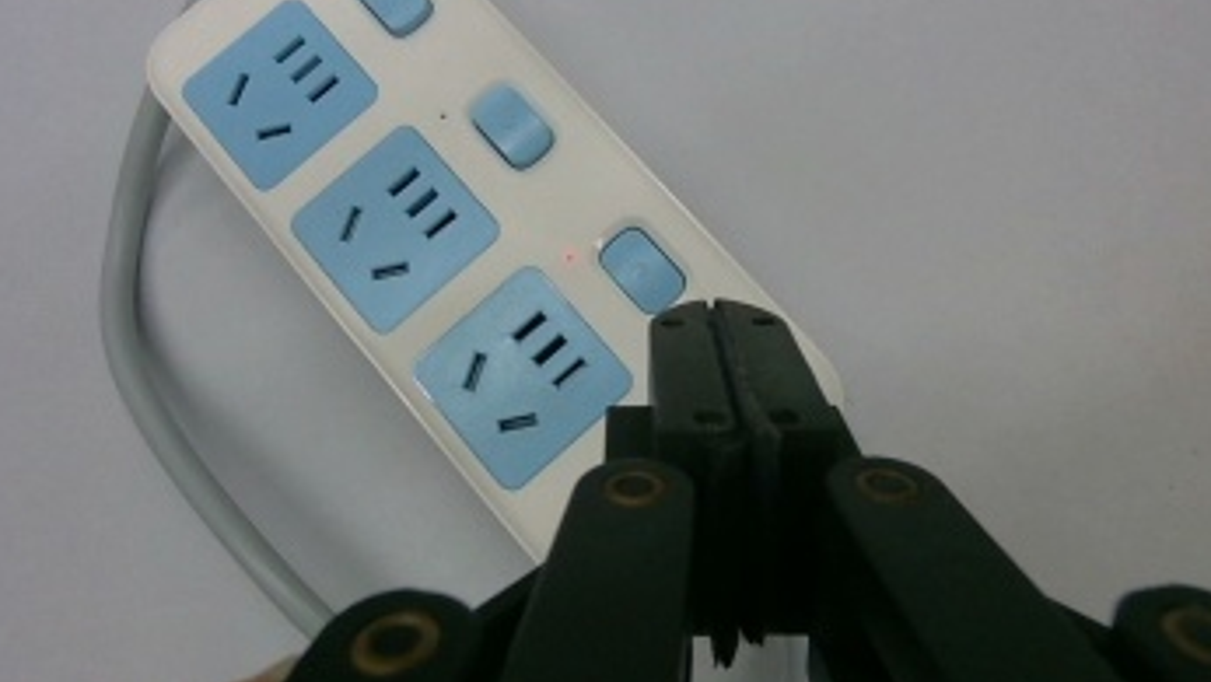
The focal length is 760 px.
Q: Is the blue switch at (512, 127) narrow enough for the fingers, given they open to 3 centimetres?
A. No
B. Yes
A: B. Yes
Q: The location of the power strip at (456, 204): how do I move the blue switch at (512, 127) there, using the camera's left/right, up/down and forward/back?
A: 1.2 centimetres to the left / 1.6 centimetres down / 0.1 centimetres back
